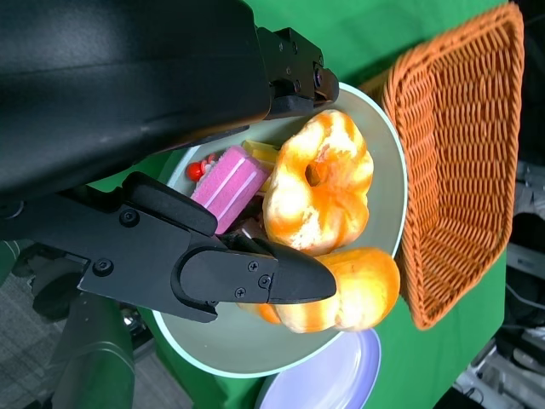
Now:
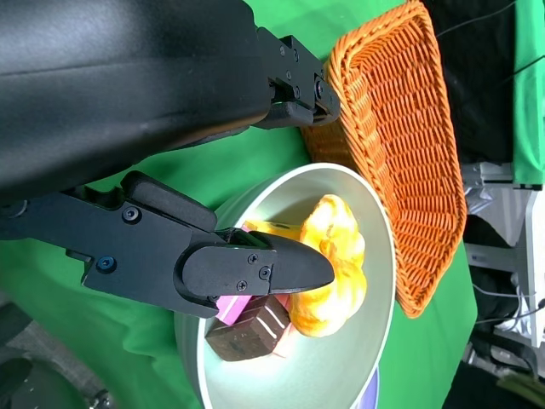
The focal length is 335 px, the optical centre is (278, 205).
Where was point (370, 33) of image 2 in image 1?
[441, 48]
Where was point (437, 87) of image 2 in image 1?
[511, 101]
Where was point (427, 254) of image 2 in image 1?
[455, 268]
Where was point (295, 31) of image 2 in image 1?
[363, 23]
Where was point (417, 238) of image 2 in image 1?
[450, 249]
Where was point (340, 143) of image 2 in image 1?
hidden
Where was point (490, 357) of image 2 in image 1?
[511, 357]
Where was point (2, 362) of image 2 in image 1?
[65, 273]
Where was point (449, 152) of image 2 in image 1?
[506, 172]
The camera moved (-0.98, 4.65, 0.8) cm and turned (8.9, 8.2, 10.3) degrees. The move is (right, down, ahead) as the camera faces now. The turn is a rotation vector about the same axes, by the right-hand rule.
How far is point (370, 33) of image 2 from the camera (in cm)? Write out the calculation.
In image 1: (441, 48)
Lens distortion: small
Without the rotation = (441, 48) rotated by (-8.9, -8.2, -10.3) degrees = (355, 94)
Shift in y = 94 - 33 = 61 px
Pixels from centre = 94 - 205 = -111 px
Depth = (focal length * move down - pixels from centre * move ahead) / shift = (335 * 4.65 - (-111) * 0.8) / 61 = (1557.75 - (-88.8)) / 61 = 1646.55 / 61 = 27.0 cm
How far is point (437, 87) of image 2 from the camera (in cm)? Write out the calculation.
In image 1: (511, 101)
Lens distortion: small
Without the rotation = (511, 101) rotated by (-8.9, -8.2, -10.3) degrees = (424, 130)
Shift in y = 130 - 87 = 43 px
Pixels from centre = 130 - 205 = -75 px
Depth = (focal length * move down - pixels from centre * move ahead) / shift = (335 * 4.65 - (-75) * 0.8) / 43 = (1557.75 - (-60)) / 43 = 1617.75 / 43 = 37.6 cm
